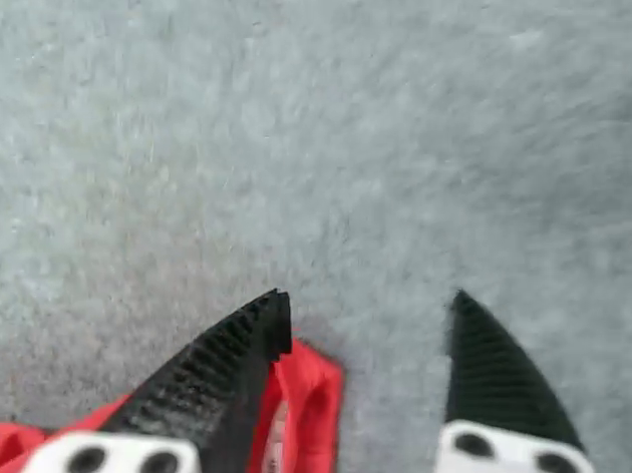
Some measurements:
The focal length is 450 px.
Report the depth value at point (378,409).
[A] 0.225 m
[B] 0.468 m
A
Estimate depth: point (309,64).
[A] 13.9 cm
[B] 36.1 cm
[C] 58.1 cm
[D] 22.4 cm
D
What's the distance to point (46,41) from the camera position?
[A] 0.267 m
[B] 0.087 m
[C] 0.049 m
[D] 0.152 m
A
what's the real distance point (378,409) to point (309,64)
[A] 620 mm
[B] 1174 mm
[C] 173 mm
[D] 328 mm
C
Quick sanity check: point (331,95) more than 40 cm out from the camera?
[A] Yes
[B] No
B
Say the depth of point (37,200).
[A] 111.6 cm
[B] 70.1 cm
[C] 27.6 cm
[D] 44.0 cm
C
